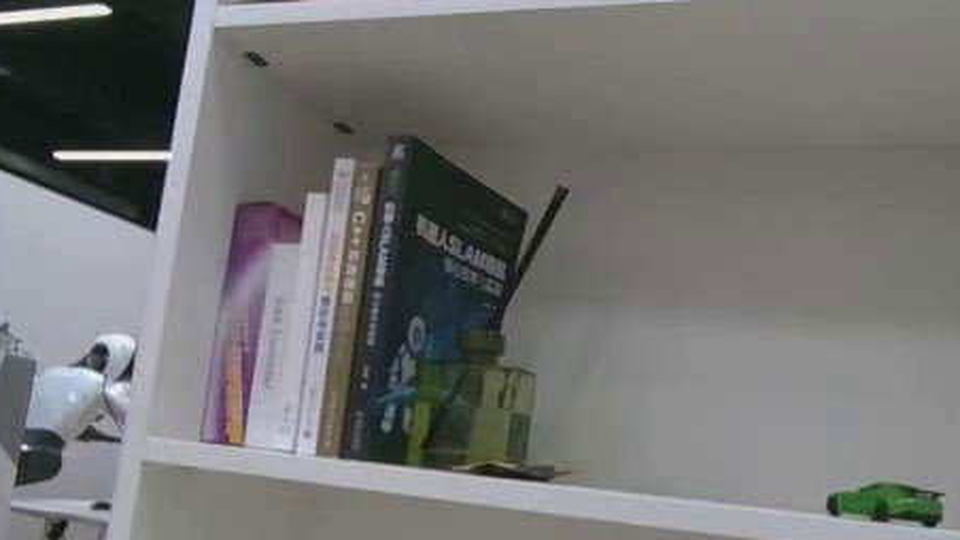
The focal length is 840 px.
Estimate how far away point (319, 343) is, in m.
0.657
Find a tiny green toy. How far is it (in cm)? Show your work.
Position in the image: (882, 500)
Endpoints: (829, 497), (941, 507)
Size in the image = √((941 − 829)² + (507 − 497)²) = 112 px
Physical size ≈ 7.2 cm
Distance from the camera = focal length × physical size / size in the image = 840 × 7.2 / 112 = 54.0 cm
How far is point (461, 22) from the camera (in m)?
0.609
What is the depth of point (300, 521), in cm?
82.8
